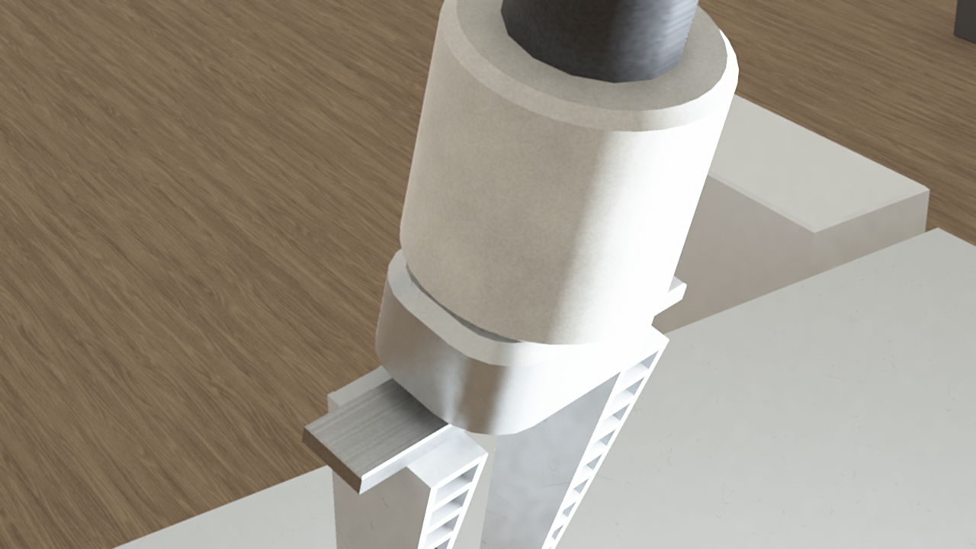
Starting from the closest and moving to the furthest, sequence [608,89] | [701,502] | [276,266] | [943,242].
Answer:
[608,89], [701,502], [943,242], [276,266]

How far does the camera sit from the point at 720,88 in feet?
1.158

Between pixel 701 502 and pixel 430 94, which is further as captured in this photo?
pixel 701 502

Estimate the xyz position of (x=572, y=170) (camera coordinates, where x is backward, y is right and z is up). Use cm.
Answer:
(-34.4, 1.7, 2.1)

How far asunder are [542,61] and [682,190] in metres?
0.042

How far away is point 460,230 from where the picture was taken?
0.365m

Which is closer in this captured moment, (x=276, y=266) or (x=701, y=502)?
(x=701, y=502)

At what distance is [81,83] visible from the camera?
353.9cm

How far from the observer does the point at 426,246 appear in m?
0.377

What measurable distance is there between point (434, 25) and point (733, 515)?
109.79 inches

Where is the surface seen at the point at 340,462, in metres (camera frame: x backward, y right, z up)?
(-0.384, -0.034, -0.043)

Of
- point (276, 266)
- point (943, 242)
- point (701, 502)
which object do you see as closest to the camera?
point (701, 502)

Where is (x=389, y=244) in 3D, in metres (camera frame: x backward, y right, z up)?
(-2.881, -0.169, 0.052)

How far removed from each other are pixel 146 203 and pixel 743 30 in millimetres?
1411

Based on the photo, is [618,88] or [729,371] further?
[729,371]

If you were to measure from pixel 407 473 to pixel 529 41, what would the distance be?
0.361ft

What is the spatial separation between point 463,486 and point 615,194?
0.308ft

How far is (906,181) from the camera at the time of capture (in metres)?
1.782

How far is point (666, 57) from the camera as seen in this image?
0.348 metres

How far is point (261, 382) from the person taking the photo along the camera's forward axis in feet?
8.240

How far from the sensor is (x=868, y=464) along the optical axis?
1.145 meters

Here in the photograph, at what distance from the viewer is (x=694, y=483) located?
113.1 cm

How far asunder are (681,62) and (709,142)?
18mm
